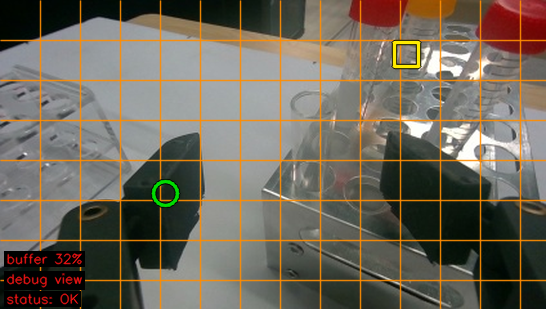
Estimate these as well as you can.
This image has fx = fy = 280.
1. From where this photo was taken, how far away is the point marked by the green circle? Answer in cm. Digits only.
7.1
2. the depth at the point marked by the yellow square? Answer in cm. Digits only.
15.2
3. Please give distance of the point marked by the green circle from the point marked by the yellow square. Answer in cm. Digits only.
14.4
